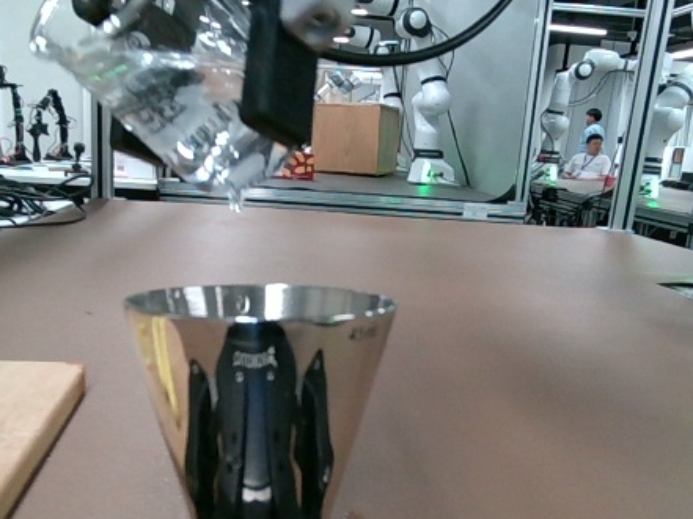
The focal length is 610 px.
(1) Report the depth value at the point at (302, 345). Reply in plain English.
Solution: About 0.097 m.
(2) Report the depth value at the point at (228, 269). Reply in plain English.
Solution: About 0.723 m.
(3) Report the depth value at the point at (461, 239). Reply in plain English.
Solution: About 1.104 m.
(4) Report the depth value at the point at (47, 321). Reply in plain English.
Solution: About 0.480 m.
